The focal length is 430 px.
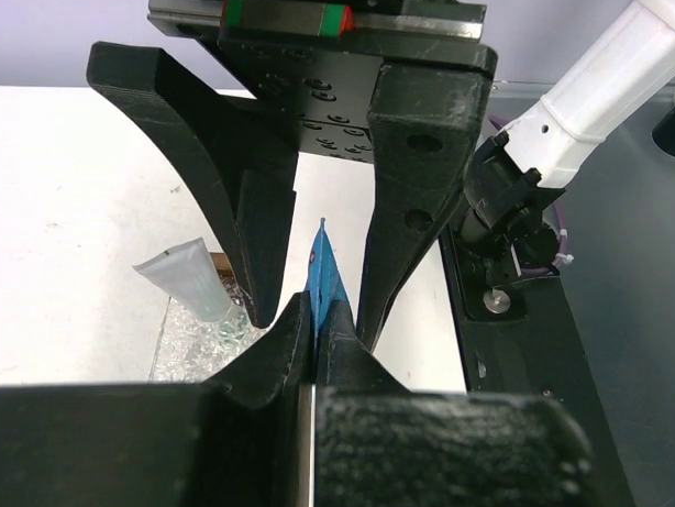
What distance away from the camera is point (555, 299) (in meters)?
0.492

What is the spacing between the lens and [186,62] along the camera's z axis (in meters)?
0.612

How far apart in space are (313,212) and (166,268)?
25.4 centimetres

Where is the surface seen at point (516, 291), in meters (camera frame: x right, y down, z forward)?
(0.200, 0.043, 0.484)

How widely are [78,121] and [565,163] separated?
0.582m

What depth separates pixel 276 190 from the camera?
0.171 meters

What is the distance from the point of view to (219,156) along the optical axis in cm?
13.0

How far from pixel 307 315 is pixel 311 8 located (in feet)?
0.248

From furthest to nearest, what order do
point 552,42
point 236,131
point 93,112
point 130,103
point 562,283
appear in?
point 552,42, point 93,112, point 562,283, point 236,131, point 130,103

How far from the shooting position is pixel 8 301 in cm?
44.0

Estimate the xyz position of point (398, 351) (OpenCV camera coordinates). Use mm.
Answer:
(63, 101, 448)

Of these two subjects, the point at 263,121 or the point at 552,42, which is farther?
the point at 552,42

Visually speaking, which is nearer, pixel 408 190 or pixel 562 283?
pixel 408 190

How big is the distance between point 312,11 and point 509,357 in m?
0.438

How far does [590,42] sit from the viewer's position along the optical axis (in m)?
0.626

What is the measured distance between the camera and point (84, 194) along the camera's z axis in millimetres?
513

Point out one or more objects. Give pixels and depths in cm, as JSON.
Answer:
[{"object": "tray", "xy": [198, 346], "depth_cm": 43.0}, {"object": "pale toothpaste tube", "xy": [188, 276], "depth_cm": 31.0}, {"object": "bright blue toothpaste", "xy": [321, 264], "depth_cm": 12.7}]

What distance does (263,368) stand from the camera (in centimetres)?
8.5
